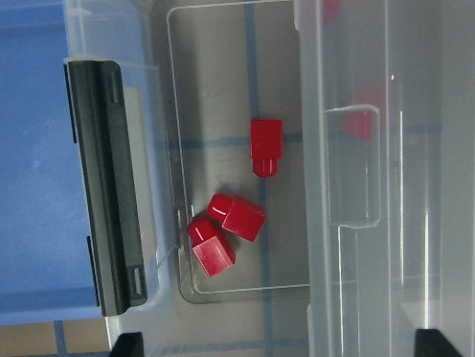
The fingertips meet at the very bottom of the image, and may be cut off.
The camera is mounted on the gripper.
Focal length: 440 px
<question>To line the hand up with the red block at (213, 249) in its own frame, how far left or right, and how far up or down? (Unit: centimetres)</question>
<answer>left: 4.4, down: 4.5</answer>
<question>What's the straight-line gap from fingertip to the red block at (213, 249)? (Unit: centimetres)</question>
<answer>29.0</answer>
